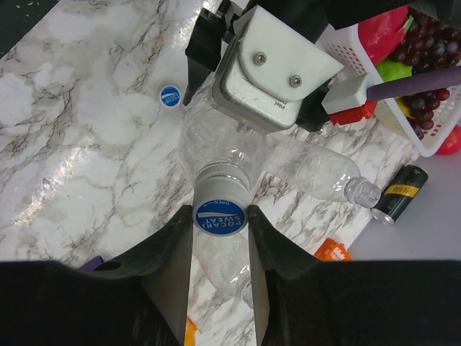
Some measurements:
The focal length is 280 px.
Give your best guess for how wide the cap at 221,196 is. In millimetres, please. Roughly is fine. Digits only.
27
Which one is less deep in the scene, the cap at 221,196 or the bottle at 320,172?
cap
